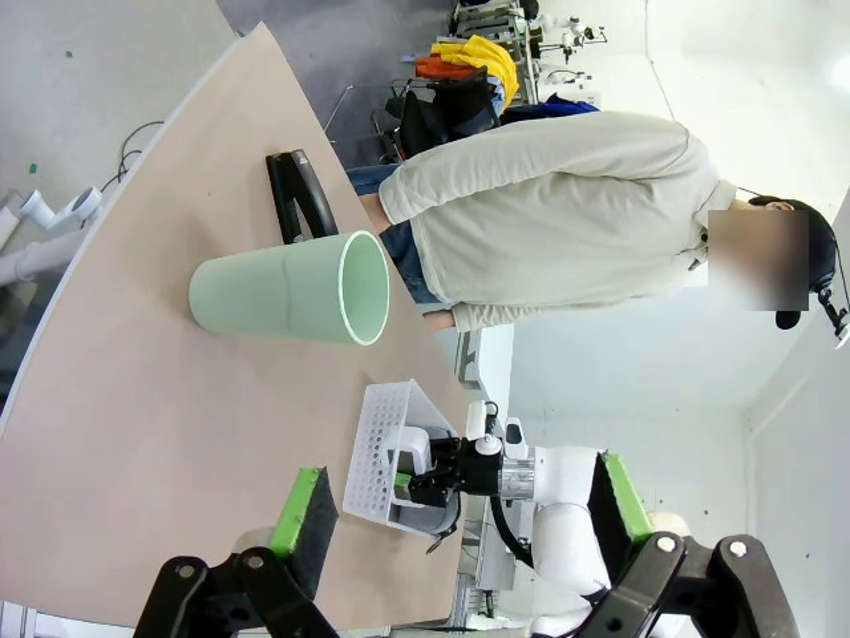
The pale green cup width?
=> 71 mm
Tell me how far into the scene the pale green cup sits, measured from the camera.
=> 327 mm
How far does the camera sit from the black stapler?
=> 479 mm
